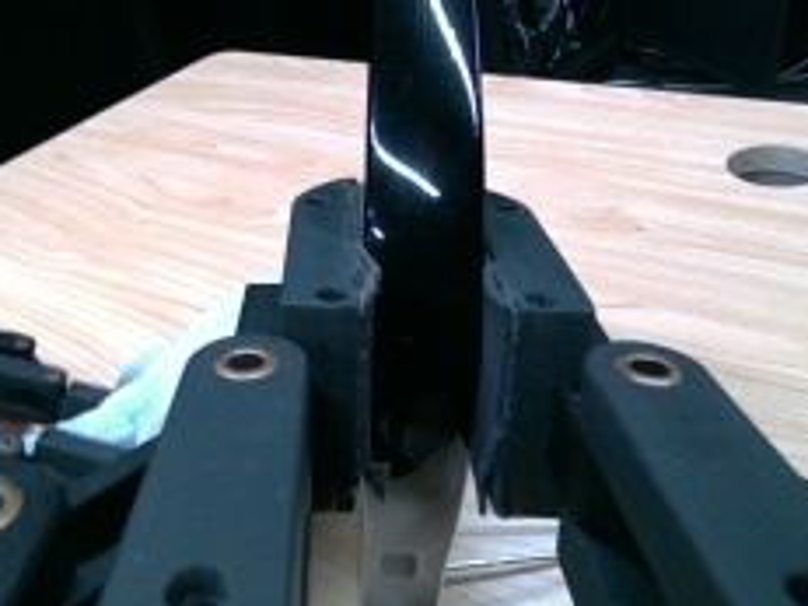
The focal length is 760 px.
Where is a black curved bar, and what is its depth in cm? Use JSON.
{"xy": [421, 180], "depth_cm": 8.8}
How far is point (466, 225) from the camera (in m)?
0.088
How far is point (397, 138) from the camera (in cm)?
8.9
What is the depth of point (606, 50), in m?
2.116
